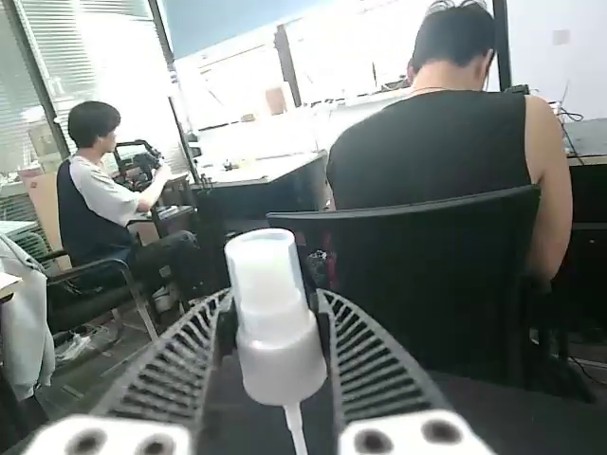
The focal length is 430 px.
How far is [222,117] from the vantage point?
2.999 m

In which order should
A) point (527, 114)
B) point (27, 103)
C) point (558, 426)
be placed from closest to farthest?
point (558, 426) < point (527, 114) < point (27, 103)

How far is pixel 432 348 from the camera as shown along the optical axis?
78.4 centimetres

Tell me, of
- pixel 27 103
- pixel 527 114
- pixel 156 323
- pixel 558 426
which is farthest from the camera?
pixel 27 103

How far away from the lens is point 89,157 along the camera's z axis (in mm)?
1908

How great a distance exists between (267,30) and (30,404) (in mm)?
2193

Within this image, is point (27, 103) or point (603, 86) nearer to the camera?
point (603, 86)

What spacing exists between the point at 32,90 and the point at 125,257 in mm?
1578

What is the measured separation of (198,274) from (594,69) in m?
1.894

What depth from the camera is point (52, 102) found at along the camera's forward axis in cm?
285.2

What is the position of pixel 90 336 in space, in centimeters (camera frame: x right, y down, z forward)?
(-111.7, 61.7, 232.9)

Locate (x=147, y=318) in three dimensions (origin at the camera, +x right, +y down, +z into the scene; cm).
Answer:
(-69.4, 44.1, 199.0)

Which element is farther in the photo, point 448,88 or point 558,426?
point 448,88

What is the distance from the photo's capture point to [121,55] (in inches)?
123.50

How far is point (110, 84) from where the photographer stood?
309.9 cm

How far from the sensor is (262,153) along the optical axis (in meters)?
2.761

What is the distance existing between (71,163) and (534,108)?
5.763 feet

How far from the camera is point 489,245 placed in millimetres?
661

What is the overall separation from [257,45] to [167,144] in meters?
1.166

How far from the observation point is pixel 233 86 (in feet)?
9.339

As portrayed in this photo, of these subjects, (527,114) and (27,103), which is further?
(27,103)

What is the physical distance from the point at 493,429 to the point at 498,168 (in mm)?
448

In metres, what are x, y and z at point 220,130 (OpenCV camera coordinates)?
(-0.524, -0.623, 2.909)
